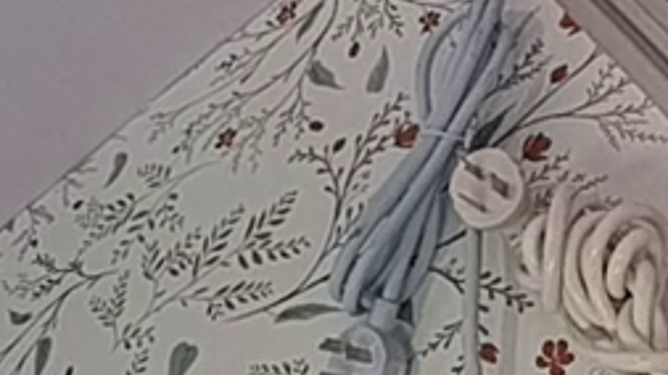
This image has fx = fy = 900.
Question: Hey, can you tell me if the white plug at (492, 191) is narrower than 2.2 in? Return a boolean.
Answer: true

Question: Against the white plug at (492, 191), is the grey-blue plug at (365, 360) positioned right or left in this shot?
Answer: left

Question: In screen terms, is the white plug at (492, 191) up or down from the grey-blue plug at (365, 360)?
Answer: up

